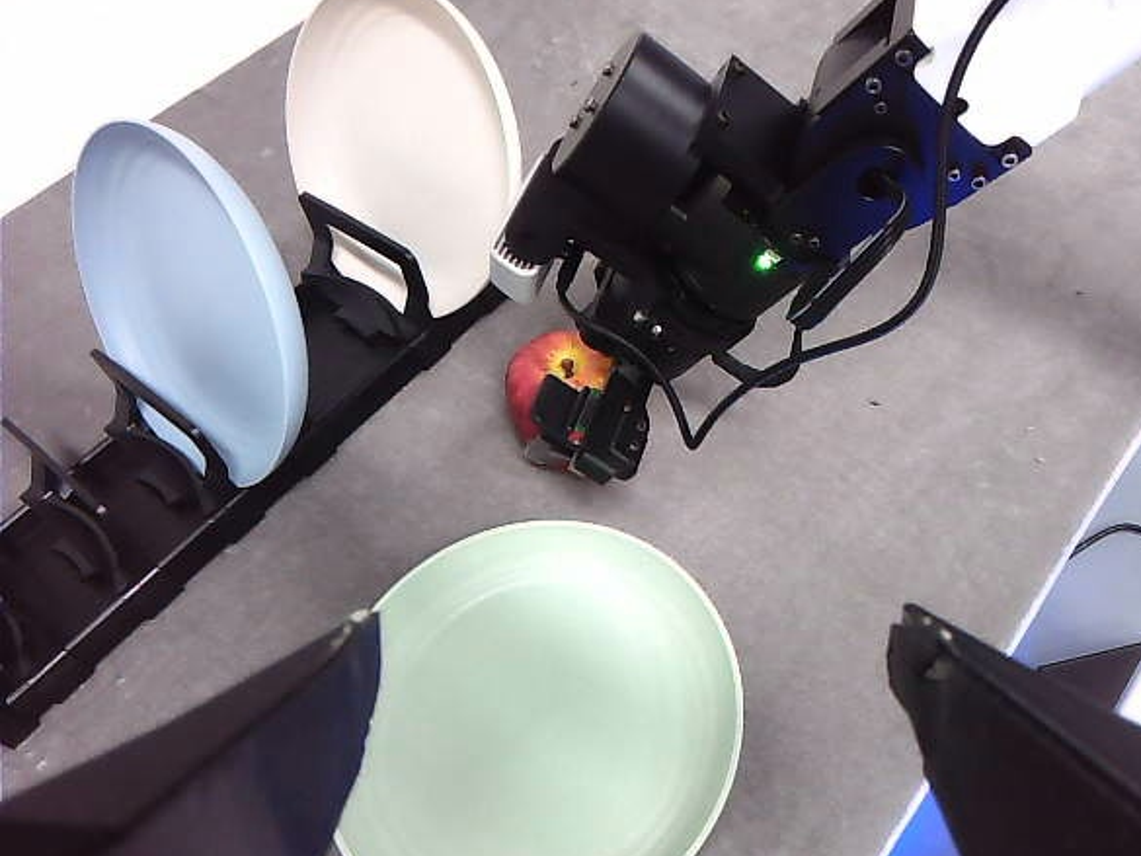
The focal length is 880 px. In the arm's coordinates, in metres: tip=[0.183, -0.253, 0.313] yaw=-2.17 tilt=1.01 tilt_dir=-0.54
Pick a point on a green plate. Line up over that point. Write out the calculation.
Green plate: at (552, 751)
Where the gripper would land: below the image
Offset right in the image ~ -0.073 m
Offset up in the image ~ 0.088 m
Image right, in the arm's axes = (cos(yaw), sin(yaw)) = (cos(-2.17), sin(-2.17)) = (-0.564, -0.826)
Image up, in the arm's axes = (-sin(yaw), cos(yaw)) = (0.826, -0.564)
Move = offset right * image right + offset up * image up = -0.073 * (-0.564, -0.826) + 0.088 * (0.826, -0.564) = (0.114, 0.011) m
New position = tip + move = (0.183, -0.253) + (0.114, 0.011) = (0.297, -0.242) m
Distance to move = sqrt(0.114**2 + 0.011**2) = 0.115 m
Lined up before moving (within 0.02 m)? 0.115 >= 0.02, so no
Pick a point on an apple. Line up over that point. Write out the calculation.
Apple: at (556, 351)
Where the gripper would land: below the image
Offset right in the image ~ -0.069 m
Offset up in the image ~ 0.289 m
Image right, in the arm's axes = (cos(yaw), sin(yaw)) = (cos(-2.17), sin(-2.17)) = (-0.564, -0.826)
Image up, in the arm's axes = (-sin(yaw), cos(yaw)) = (0.826, -0.564)
Move = offset right * image right + offset up * image up = -0.069 * (-0.564, -0.826) + 0.289 * (0.826, -0.564) = (0.278, -0.106) m
New position = tip + move = (0.183, -0.253) + (0.278, -0.106) = (0.461, -0.359) m
Distance to move = sqrt(0.278**2 + (-0.106)**2) = 0.298 m
Lined up before moving (within 0.02 m)? 0.298 >= 0.02, so no
